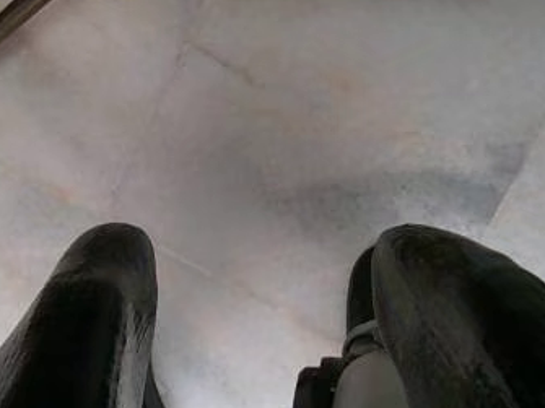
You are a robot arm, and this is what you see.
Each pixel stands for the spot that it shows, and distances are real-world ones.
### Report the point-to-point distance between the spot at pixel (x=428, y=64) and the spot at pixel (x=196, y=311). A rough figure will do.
0.31 m

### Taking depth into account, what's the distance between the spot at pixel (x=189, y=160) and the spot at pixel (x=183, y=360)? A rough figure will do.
0.20 m

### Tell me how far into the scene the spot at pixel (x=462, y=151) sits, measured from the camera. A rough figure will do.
0.61 m

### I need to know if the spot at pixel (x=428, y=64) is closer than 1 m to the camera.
Yes

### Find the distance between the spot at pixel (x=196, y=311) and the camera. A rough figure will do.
0.64 m

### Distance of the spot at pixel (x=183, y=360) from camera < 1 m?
Yes

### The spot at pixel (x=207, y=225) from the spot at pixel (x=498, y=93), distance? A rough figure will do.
0.29 m

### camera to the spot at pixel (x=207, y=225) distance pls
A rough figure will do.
0.64 m

